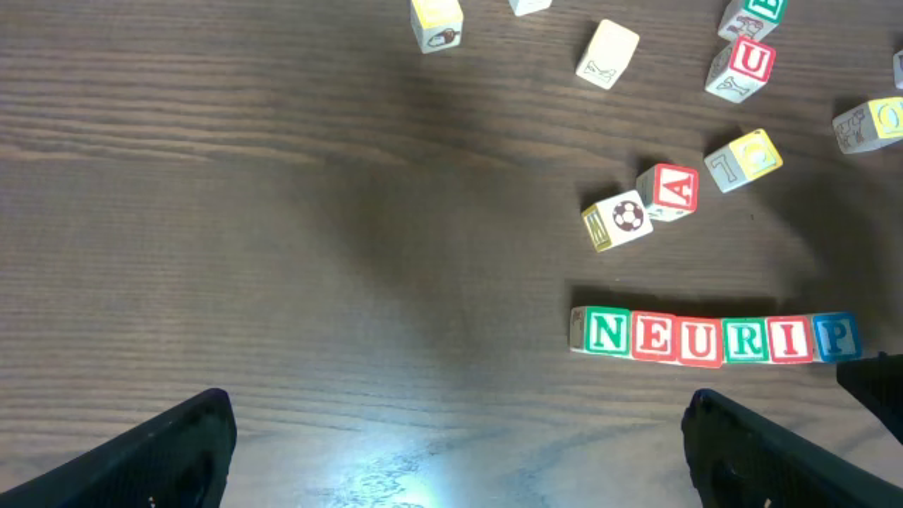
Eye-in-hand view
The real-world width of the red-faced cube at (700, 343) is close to 3.0 centimetres.
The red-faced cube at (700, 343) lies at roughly 28.7 centimetres from the camera.
